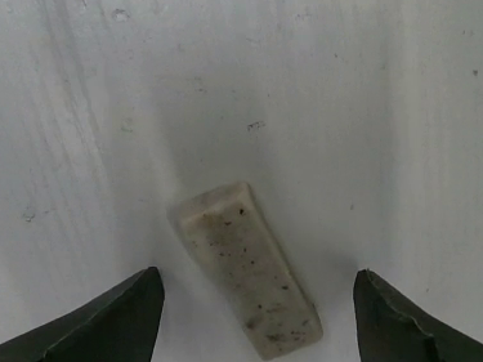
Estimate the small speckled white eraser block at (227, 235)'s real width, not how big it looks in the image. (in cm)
Approx. 2.0 cm
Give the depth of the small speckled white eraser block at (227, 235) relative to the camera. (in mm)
Approx. 132 mm
